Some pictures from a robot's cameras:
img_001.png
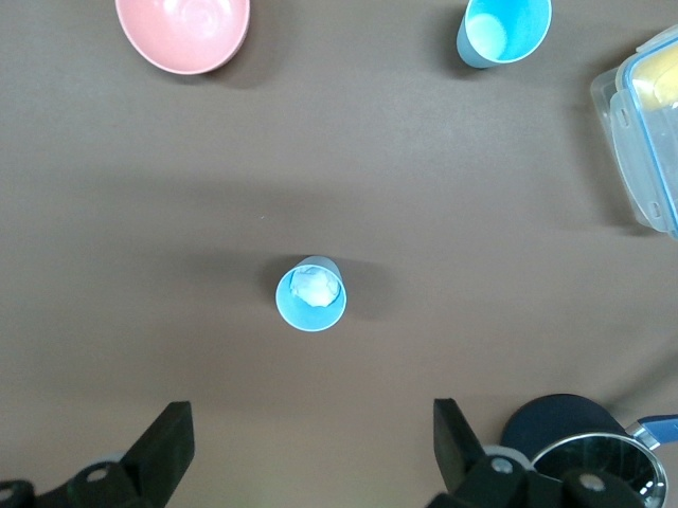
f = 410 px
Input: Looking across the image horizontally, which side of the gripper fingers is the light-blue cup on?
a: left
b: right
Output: b: right
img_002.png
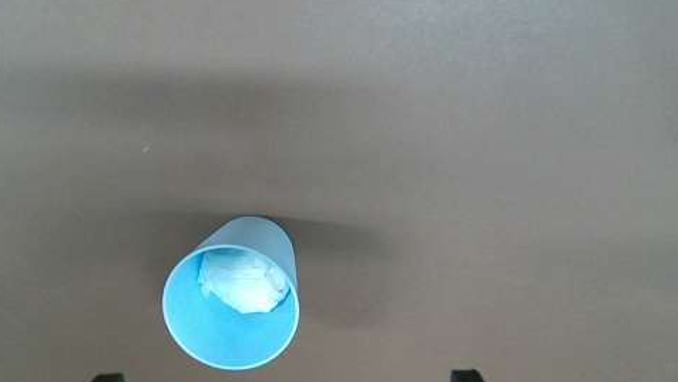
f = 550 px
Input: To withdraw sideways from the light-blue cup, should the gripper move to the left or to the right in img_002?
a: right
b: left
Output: a: right
